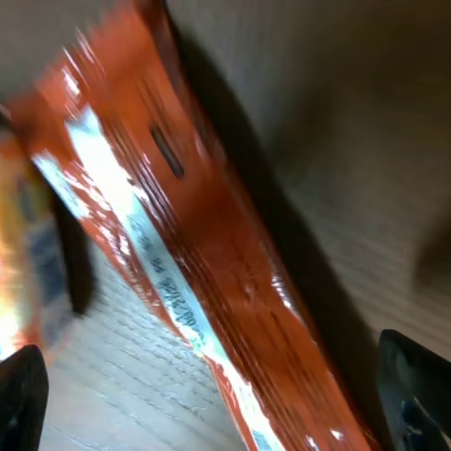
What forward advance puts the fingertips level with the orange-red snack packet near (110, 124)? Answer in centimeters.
About 2.9 centimeters
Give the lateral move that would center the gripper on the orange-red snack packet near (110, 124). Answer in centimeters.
Left by 2.2 centimeters
